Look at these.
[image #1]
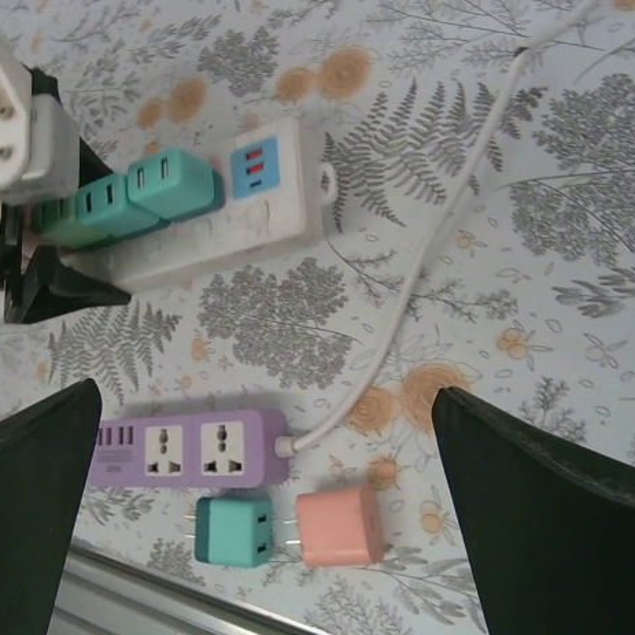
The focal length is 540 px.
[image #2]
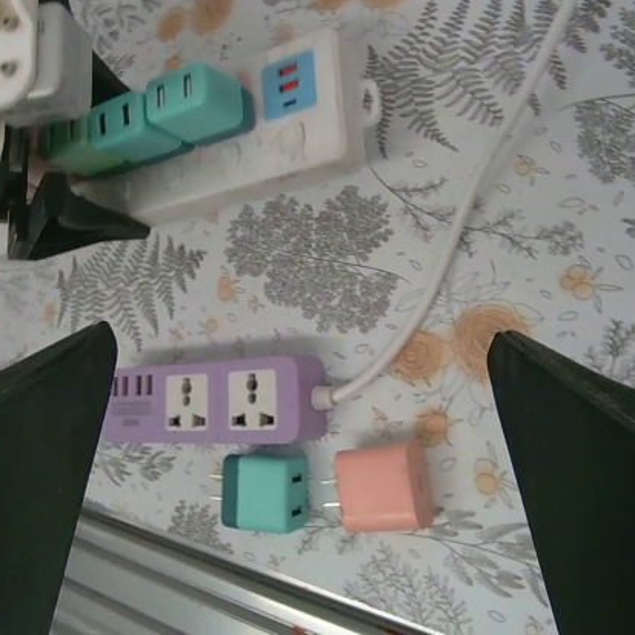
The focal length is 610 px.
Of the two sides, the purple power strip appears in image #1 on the left.
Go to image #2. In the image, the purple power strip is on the left.
